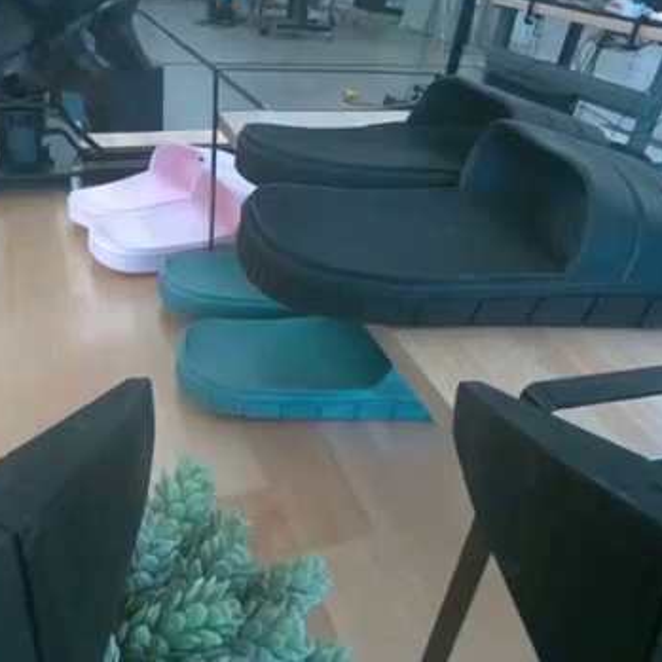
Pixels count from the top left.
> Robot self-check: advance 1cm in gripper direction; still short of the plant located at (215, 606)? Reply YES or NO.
YES
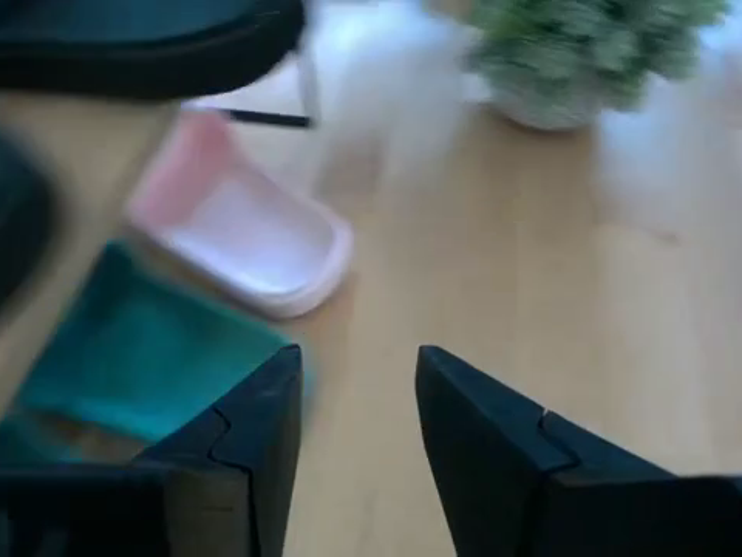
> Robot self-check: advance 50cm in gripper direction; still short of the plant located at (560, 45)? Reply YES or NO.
NO
